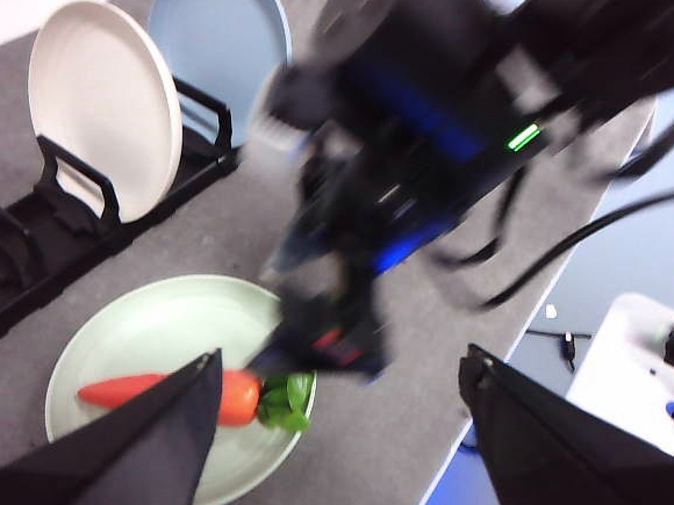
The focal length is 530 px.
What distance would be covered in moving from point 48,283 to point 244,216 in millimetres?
191

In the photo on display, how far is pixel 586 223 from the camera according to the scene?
574 millimetres

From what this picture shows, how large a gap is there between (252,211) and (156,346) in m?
0.18

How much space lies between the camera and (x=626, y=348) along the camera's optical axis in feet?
1.55

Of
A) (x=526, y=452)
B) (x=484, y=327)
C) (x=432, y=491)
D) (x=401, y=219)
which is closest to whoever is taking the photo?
(x=526, y=452)

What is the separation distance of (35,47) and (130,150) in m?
0.13

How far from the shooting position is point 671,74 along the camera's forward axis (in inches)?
7.40

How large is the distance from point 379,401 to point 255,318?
0.13 meters

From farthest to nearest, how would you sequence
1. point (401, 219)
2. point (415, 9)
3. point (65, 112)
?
point (65, 112), point (401, 219), point (415, 9)

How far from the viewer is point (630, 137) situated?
679mm

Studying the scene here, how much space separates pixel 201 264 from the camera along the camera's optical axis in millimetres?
515

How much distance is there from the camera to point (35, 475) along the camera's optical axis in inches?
2.67

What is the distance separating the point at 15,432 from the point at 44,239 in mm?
192

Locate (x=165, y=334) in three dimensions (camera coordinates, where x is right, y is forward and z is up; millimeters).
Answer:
(-147, 456, -71)

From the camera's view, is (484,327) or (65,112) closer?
(484,327)

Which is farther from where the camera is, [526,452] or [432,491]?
[432,491]

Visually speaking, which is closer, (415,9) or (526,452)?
(526,452)

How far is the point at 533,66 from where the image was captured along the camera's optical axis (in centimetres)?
21.0

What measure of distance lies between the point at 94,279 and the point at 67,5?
24.4 centimetres

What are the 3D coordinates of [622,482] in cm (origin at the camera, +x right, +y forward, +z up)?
(3.8, 7.1, -3.1)

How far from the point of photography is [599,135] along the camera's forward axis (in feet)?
2.22

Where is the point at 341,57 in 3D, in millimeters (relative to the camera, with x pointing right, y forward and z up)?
(2, 203, 75)

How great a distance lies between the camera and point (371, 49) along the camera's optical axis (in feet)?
0.64
